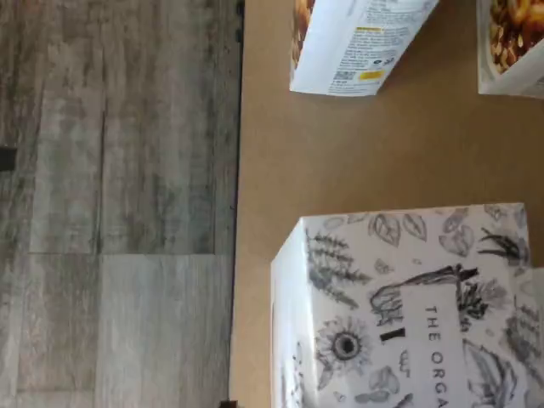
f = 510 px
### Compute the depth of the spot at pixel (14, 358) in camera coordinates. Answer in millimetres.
365 mm

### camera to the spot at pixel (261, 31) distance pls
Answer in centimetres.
34.6 cm

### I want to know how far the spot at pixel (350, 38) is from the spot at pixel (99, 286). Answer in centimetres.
24.9 cm

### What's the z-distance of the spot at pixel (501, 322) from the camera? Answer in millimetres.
135 mm

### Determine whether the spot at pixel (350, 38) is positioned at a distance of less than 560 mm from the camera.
yes

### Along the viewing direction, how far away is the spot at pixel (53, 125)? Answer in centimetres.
39.7 cm

